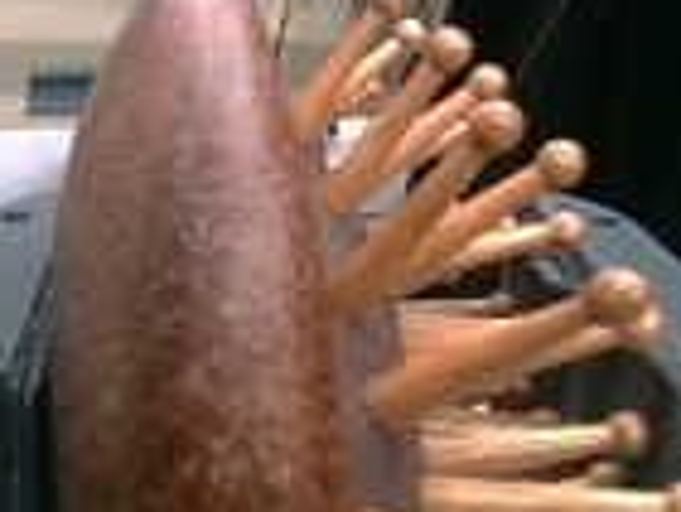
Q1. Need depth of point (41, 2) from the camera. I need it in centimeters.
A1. 130.2 cm.

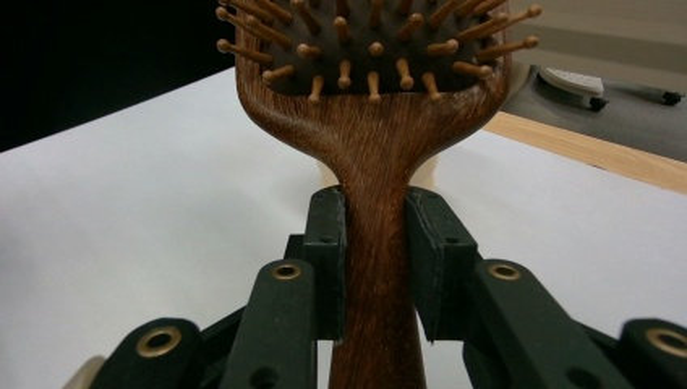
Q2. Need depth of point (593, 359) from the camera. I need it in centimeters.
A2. 4.7 cm.

